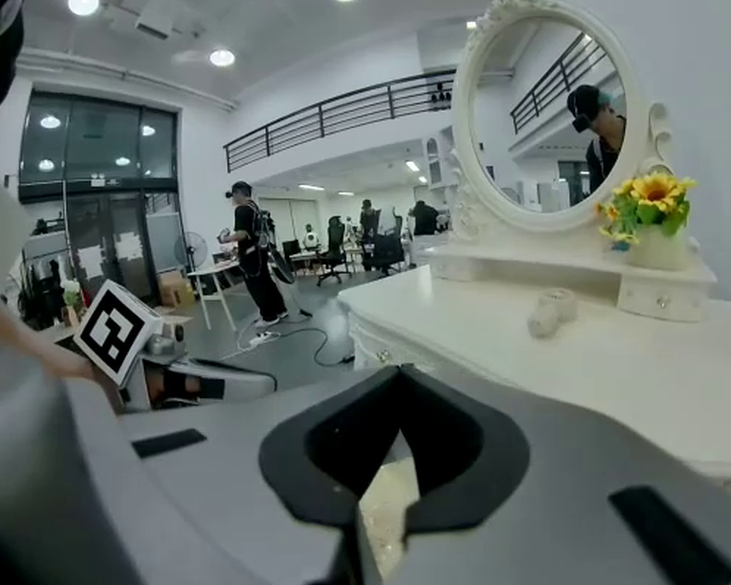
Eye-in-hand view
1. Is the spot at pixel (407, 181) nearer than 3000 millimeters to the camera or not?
nope
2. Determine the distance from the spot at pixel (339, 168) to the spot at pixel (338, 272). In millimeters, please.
approximately 2341 millimeters
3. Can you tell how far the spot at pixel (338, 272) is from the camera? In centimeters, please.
approximately 419.3 centimeters
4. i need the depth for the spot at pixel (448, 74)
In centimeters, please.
approximately 269.0 centimeters
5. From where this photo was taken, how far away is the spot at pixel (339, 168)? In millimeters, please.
approximately 4434 millimeters
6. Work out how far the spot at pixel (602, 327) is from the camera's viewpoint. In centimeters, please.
approximately 24.8 centimeters
